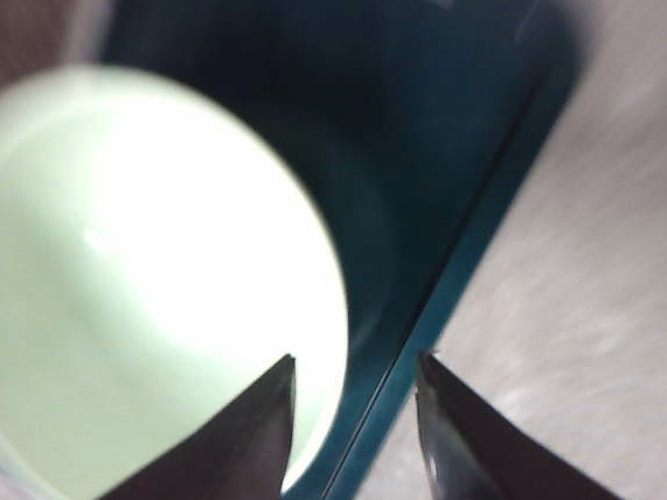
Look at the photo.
**Question:** Distance of point <217, 180> relative to point <523, 275>?
A: 362mm B: 63mm C: 113mm D: 203mm
**Answer:** C

**Question:** whats closer to the camera point <77, 81> or point <530, 194>
A: point <77, 81> B: point <530, 194>
**Answer:** A

**Question:** What distance is point <547, 89> from the camera at?
A: 115mm B: 77mm C: 52mm D: 171mm
**Answer:** D

**Question:** In this photo, does point <523, 275> lie less than 90mm from the point the shot was taken from?
A: No B: Yes
**Answer:** A

